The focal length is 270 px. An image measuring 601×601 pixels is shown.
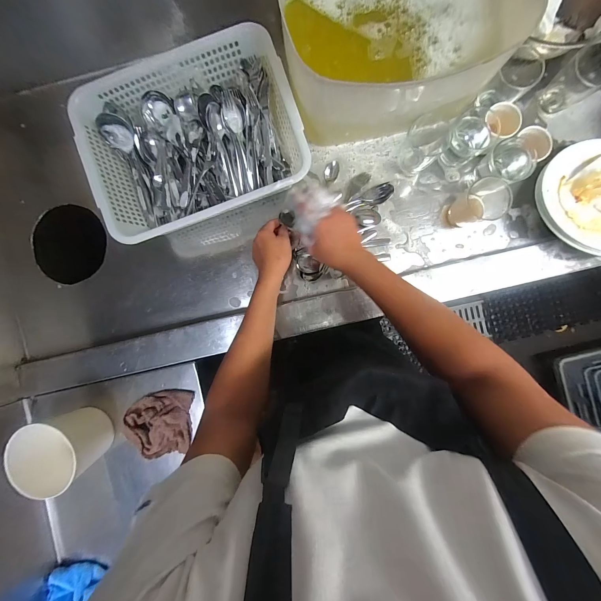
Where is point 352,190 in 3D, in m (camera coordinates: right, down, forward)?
(0.111, -0.235, 0.571)

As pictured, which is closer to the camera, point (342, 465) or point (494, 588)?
point (494, 588)

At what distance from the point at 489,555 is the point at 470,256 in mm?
536

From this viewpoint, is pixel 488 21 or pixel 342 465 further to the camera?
pixel 488 21

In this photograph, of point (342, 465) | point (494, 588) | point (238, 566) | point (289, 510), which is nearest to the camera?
point (494, 588)

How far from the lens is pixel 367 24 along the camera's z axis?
48.3 centimetres

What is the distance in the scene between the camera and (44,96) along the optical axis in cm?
70.6

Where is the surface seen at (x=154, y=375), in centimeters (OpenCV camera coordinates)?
(-32.0, 16.6, 58.8)

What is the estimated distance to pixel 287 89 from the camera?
0.473 meters

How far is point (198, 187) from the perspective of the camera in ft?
1.796

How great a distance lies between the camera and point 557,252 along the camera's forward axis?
53.6 centimetres

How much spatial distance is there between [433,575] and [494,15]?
756 millimetres

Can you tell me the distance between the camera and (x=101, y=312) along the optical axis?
0.611 metres

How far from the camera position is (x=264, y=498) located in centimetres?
20.4

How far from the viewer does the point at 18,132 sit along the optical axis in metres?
0.687

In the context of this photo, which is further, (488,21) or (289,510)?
(488,21)

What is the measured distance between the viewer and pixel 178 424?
22.02 inches

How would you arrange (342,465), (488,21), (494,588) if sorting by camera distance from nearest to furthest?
(494,588)
(342,465)
(488,21)

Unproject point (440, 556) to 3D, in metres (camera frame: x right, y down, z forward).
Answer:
(0.084, 0.154, 0.161)

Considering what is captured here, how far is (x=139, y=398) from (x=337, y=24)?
838 millimetres

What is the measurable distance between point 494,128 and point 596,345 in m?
1.595

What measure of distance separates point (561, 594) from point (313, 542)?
0.133 metres

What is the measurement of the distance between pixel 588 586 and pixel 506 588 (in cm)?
4.2
